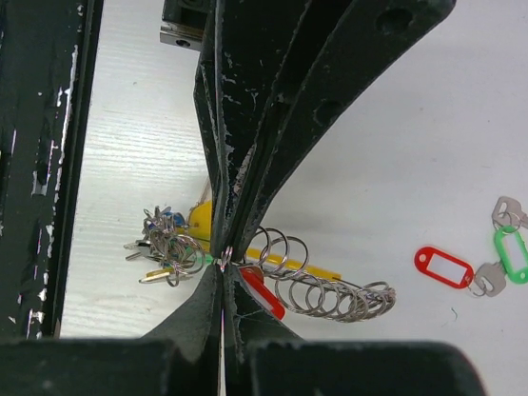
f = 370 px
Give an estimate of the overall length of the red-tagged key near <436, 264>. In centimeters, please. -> 4.9
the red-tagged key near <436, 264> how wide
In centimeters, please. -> 2.2
